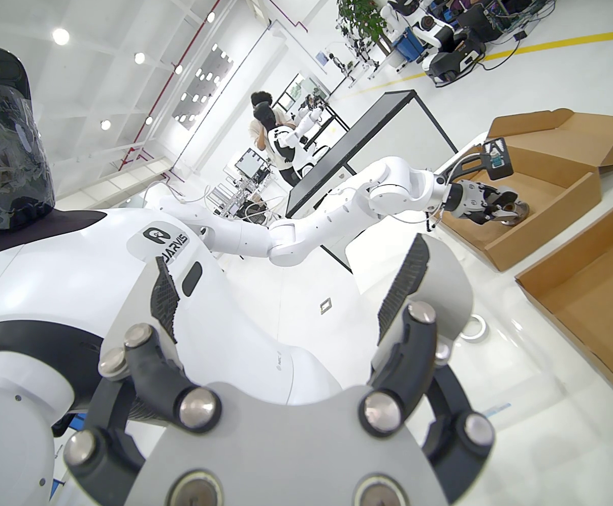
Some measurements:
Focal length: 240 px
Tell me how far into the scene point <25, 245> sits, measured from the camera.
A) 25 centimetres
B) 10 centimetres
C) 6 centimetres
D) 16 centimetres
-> A)
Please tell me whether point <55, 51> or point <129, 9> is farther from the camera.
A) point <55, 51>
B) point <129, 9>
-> B)
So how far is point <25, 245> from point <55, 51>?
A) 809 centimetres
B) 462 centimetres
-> B)
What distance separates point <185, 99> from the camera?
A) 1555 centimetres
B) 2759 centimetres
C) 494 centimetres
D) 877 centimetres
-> C)
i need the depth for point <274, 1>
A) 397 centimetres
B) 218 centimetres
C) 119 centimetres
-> A)
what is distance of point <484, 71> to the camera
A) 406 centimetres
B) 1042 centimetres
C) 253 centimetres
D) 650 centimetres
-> C)
